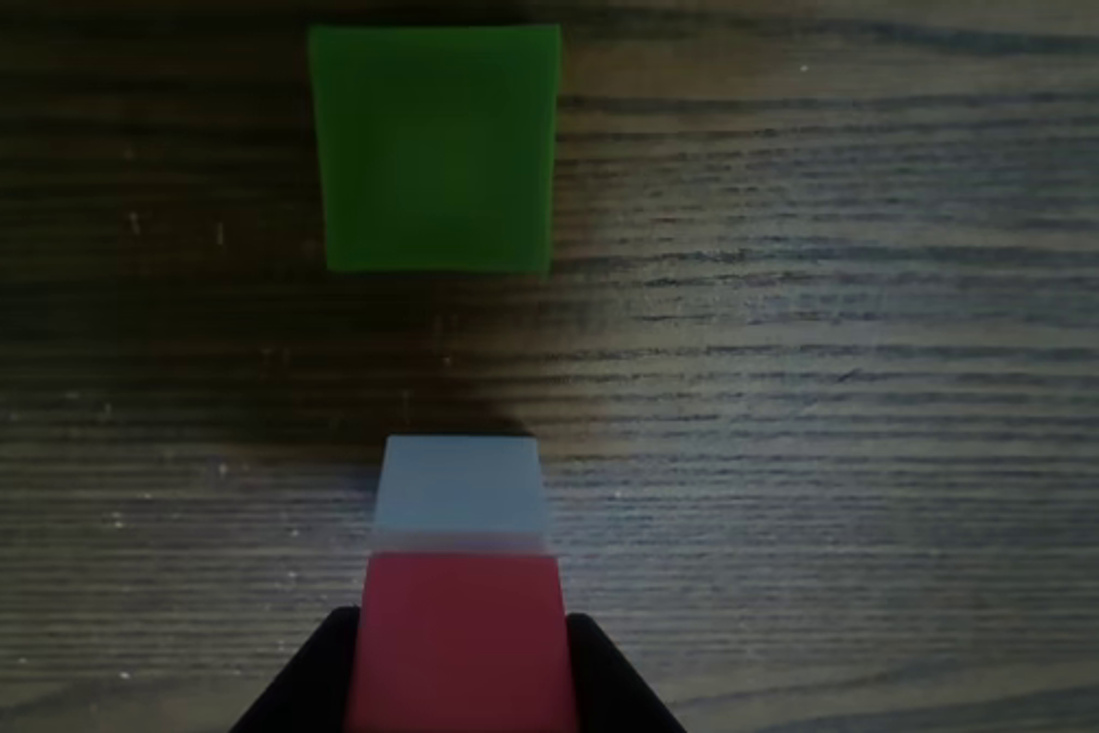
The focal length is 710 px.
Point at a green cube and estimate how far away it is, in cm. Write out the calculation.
Position in the image: (435, 97)
Edge pixels: (319, 149), (552, 149)
Size in the image = 552 - 319 = 233 px
True size ≈ 2.6 cm
Distance from the camera = focal length * true size / size in the image = 710 * 2.6 / 233 = 7.9 cm
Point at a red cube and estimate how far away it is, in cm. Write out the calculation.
Position in the image: (459, 716)
Edge pixels: (354, 669), (570, 669)
Size in the image = 570 - 354 = 216 px
True size ≈ 2.5 cm
Distance from the camera = focal length * true size / size in the image = 710 * 2.5 / 216 = 8.2 cm
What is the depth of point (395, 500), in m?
0.11
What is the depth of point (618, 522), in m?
0.13
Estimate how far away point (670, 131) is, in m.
0.10
